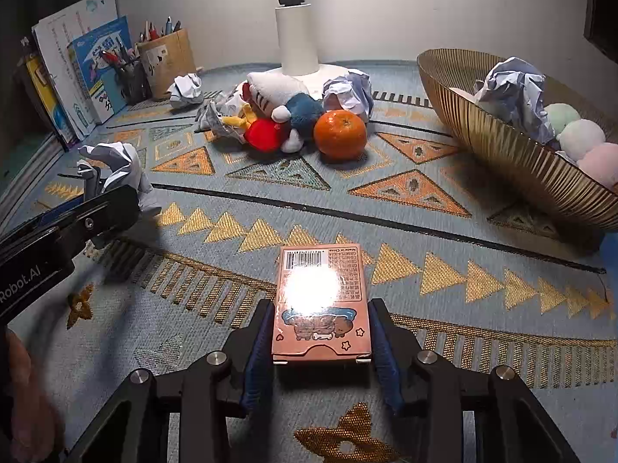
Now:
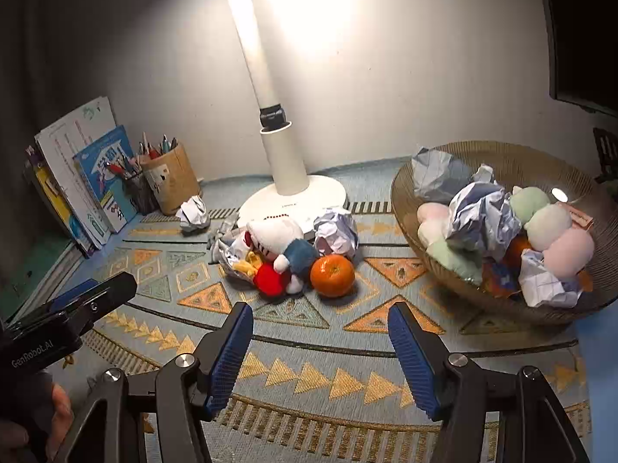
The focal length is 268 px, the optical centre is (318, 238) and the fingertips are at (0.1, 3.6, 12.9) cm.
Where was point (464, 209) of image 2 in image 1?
[501, 72]
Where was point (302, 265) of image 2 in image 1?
[306, 118]
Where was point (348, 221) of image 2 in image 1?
[365, 84]
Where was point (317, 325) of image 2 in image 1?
[315, 186]
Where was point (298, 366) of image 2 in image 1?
[286, 228]
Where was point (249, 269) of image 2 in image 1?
[241, 123]
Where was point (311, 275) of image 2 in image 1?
[315, 128]
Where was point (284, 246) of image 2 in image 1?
[287, 97]
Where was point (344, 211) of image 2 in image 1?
[362, 72]
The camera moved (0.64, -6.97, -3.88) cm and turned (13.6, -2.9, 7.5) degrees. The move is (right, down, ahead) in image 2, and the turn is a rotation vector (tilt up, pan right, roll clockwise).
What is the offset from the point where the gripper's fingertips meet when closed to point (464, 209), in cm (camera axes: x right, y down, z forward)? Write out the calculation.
Same point in image 1: (501, 72)
Lens distortion: too large to triangulate
Depth ≈ 16.7 cm
Right of the camera ≈ 10.3 cm
Down from the camera ≈ -2.0 cm
Offset = (right, down, depth) - fingertips = (10.3, -2.0, 16.7) - (0.1, 3.6, 12.9) = (10.2, -5.6, 3.8) cm
Between the fingers? no
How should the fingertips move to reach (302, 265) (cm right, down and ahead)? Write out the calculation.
Same point in image 1: (306, 118)
Lens distortion: too large to triangulate
Depth ≈ 25.0 cm
Right of the camera = (x - centre x) × depth / focal length = (302 - 318) × 25.0 / 268 = -1.5 cm
Down from the camera = (y - centre y) × depth / focal length = (265 - 238) × 25.0 / 268 = 2.5 cm
Offset = (right, down, depth) - fingertips = (-1.5, 2.5, 25.0) - (0.1, 3.6, 12.9) = (-1.6, -1.1, 12.1) cm
Between the fingers? no
